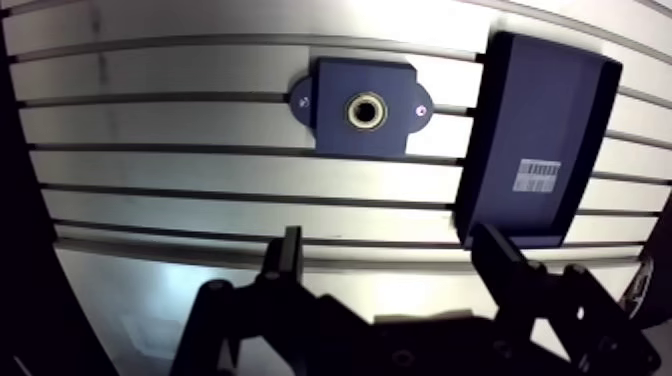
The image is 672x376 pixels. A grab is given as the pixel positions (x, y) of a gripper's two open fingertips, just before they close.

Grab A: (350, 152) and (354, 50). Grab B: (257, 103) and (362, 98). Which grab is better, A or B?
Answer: A

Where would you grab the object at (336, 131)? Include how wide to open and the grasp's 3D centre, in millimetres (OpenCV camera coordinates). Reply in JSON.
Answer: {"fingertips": [[309, 57], [420, 70]], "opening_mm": 89, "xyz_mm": [35, -101, 289]}

